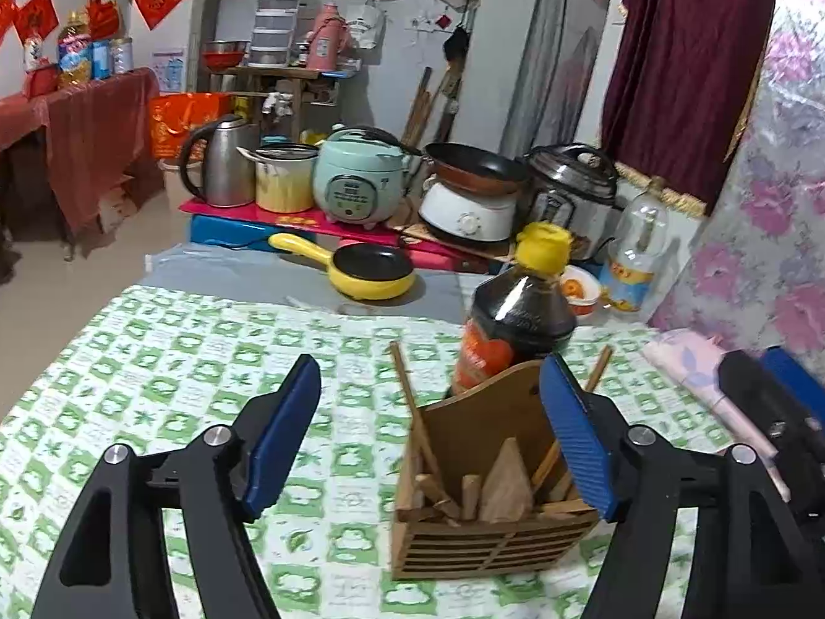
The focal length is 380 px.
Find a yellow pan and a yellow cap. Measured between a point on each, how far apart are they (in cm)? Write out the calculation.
Yellow pan: at (373, 272), depth ≈ 62.2 cm
Yellow cap: at (545, 244), depth ≈ 22.6 cm
Gap across the image ≈ 16.8 cm
Depth gap = 62.2 − 22.6 = 39.6 cm
Total distance = √(gap across the image² + depth gap²) = √(16.8² + 39.6²) = 43.0 cm
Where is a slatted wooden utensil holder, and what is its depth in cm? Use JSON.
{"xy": [469, 425], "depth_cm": 22.7}
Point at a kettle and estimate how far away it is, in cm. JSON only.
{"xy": [229, 174], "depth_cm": 81.4}
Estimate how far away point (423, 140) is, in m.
2.25
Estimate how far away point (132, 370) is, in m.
0.34
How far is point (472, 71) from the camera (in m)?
1.95
